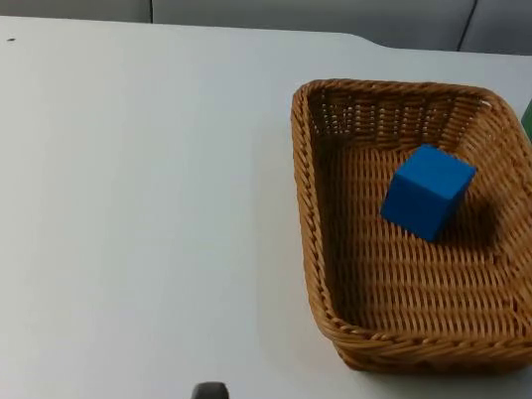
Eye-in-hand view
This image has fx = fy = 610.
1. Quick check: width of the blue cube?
0.053 meters
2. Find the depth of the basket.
0.487 meters
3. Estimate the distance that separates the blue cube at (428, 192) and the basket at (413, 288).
0.078 meters
